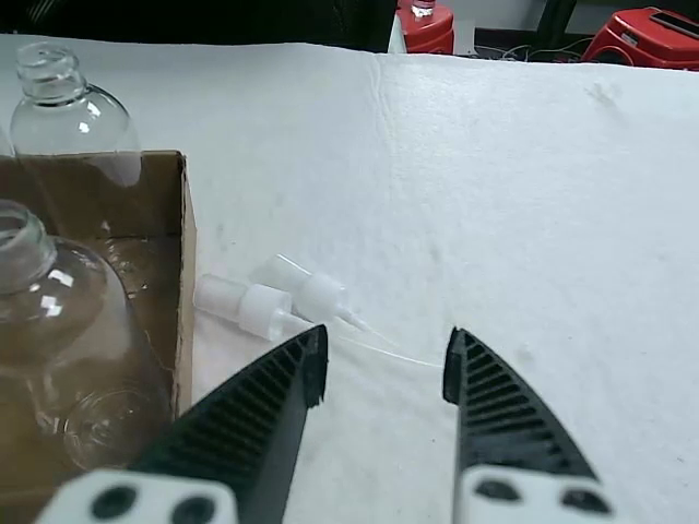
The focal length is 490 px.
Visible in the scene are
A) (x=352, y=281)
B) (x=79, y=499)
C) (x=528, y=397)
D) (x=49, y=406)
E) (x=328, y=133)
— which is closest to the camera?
(x=79, y=499)

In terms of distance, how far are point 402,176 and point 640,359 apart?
0.180 m

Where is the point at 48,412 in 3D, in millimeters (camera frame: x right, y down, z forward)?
(-128, 62, 204)

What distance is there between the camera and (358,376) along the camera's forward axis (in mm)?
237

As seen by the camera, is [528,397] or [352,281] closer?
[528,397]

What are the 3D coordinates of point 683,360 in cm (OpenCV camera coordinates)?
(17.0, 5.2, 26.0)

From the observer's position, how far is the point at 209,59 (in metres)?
0.417

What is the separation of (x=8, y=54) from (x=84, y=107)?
0.983 ft

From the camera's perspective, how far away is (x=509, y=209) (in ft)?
1.072

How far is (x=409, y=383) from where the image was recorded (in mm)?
237

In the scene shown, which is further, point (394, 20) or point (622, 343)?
point (394, 20)

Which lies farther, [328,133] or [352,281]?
[328,133]

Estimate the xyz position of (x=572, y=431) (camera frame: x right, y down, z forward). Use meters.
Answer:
(0.099, 0.078, 0.228)

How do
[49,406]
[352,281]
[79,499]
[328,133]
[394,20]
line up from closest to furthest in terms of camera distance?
[79,499] → [49,406] → [352,281] → [328,133] → [394,20]

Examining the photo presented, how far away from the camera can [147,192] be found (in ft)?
0.829

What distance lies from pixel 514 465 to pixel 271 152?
29.9 cm

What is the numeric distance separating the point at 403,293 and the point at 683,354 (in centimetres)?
15.1

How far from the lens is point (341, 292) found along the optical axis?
0.843ft

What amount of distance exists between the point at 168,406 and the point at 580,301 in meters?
0.222

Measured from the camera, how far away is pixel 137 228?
0.889 ft

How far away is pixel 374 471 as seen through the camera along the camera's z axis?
209 millimetres

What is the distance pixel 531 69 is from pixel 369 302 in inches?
12.48

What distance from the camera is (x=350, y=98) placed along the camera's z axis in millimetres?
399
